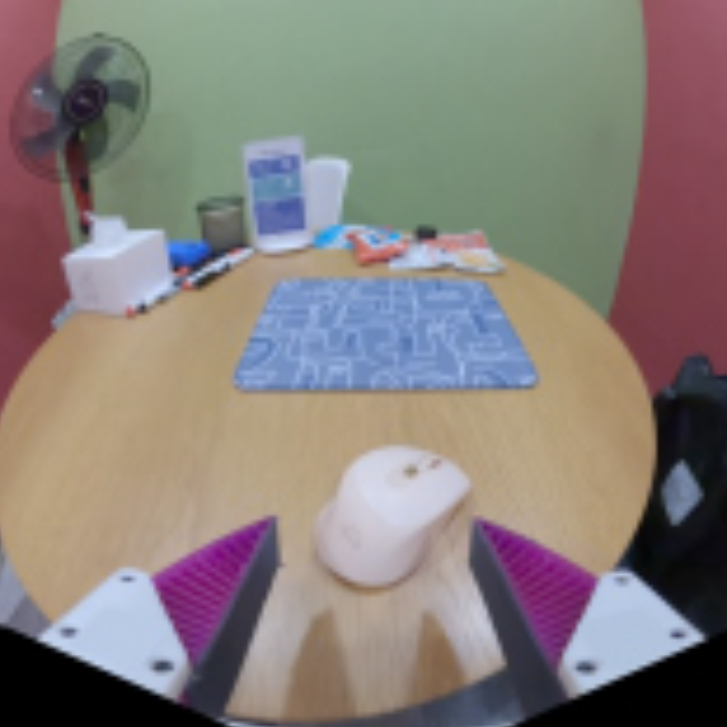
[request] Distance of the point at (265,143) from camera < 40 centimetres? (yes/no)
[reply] no
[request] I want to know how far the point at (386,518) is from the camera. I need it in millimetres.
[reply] Approximately 217 millimetres.
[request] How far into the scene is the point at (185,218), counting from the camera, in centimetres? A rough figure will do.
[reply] I'd say 140 centimetres.
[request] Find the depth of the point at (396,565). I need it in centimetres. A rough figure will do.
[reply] It's about 21 centimetres away.
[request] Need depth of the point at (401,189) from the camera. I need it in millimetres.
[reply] Somewhere near 1392 millimetres.
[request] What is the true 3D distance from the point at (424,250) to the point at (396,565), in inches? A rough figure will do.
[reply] My estimate is 22 inches.
